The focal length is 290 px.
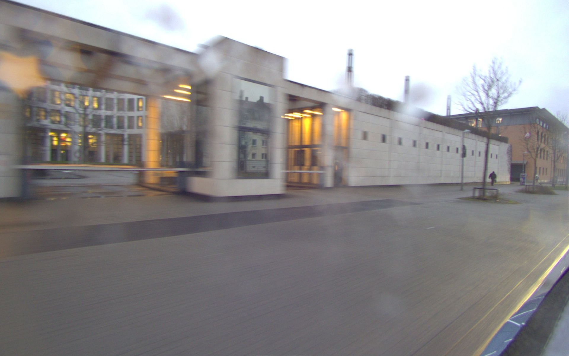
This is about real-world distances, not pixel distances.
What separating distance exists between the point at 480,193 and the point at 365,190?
815cm

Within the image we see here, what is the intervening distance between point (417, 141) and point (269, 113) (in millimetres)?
17662

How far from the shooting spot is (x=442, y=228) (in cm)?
742

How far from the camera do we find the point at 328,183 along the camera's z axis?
17653 mm

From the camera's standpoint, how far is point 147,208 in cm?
825

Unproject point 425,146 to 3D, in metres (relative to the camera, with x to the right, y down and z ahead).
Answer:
(12.65, -2.33, 25.70)

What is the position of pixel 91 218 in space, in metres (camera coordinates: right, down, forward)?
(-4.25, 0.95, 6.60)

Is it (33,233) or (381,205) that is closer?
(33,233)

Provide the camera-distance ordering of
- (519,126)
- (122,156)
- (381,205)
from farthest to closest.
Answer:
(122,156) → (519,126) → (381,205)

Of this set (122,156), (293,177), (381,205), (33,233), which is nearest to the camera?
(33,233)

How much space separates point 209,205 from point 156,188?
5.68 metres

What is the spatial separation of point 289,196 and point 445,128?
74.1ft

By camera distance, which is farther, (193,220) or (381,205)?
(381,205)

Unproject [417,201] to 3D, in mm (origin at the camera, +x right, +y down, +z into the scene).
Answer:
(5903, 1135, 12682)

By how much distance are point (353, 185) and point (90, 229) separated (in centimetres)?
1586

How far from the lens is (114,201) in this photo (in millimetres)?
9157

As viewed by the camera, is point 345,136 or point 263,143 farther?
point 345,136

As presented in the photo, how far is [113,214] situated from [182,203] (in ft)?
7.78

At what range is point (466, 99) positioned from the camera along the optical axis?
16.0m

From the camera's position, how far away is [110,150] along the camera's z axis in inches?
2714

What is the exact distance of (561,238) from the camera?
22.3 ft

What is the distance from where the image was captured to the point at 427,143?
25931mm

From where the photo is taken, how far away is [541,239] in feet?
22.0
